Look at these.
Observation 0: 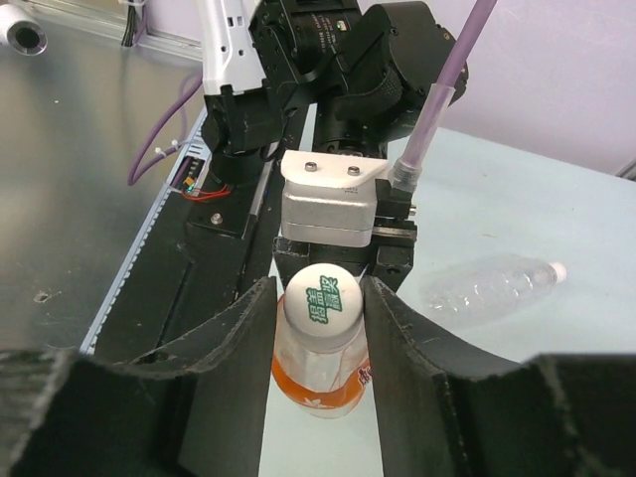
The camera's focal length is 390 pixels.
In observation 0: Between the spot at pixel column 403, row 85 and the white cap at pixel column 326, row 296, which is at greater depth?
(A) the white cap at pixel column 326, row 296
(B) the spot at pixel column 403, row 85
B
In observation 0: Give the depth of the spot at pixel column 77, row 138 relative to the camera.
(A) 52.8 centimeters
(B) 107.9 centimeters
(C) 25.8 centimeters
A
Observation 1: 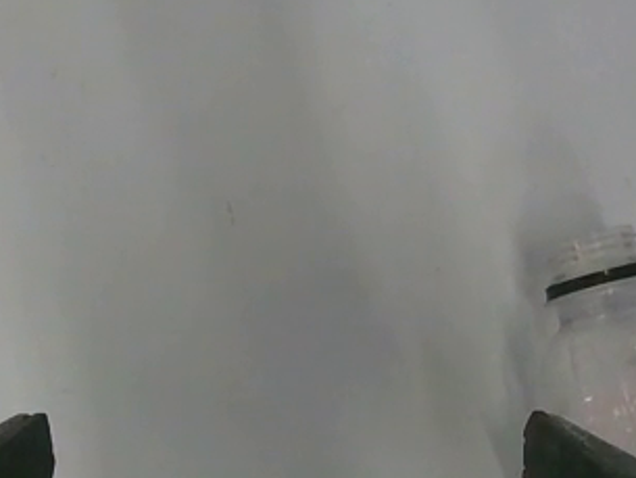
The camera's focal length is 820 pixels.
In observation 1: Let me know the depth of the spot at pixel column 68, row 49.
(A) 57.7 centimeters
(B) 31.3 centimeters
B
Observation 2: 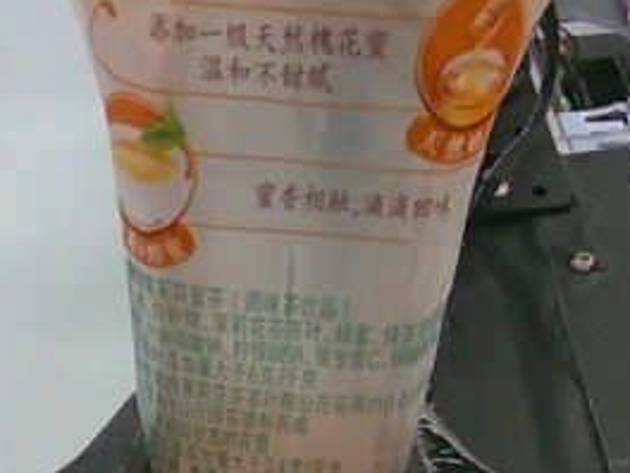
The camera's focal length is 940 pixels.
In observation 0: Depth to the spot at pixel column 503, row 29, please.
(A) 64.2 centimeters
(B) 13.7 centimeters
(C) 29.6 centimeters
A
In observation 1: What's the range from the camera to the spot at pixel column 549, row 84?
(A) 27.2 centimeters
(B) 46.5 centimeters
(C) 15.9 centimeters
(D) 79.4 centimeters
A
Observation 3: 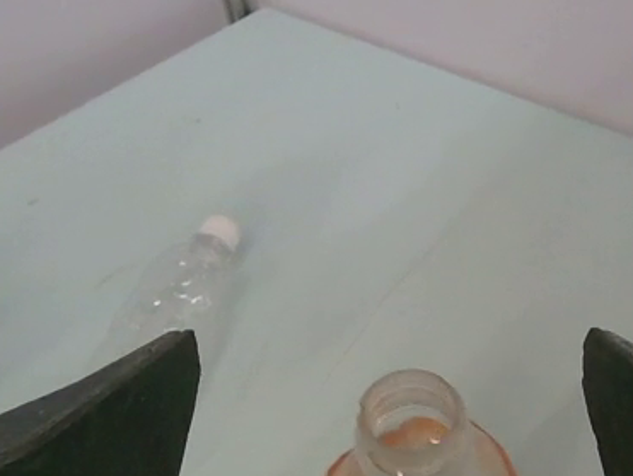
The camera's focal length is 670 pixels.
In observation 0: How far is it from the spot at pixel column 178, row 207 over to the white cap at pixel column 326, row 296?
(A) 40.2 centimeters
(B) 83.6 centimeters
A
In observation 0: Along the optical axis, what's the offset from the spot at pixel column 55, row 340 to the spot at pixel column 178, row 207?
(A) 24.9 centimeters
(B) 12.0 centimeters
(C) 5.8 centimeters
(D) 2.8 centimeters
B
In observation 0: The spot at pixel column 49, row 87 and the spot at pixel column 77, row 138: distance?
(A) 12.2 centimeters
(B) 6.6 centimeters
A
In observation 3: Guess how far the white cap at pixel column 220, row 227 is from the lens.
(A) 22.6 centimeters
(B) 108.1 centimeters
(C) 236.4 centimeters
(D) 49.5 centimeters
D
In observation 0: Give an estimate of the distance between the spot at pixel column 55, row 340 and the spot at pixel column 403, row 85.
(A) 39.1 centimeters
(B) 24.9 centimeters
A
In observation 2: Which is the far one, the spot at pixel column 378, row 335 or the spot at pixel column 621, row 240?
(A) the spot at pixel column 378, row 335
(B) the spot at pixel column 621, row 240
B
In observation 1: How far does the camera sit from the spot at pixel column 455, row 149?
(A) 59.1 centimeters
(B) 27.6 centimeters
B
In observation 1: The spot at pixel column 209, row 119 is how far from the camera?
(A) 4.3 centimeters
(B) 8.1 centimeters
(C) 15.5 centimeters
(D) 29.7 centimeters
D
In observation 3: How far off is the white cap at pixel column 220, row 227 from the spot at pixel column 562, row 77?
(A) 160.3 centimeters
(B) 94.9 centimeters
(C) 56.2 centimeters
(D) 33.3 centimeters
D
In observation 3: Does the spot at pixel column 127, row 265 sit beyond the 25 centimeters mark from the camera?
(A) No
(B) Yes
B
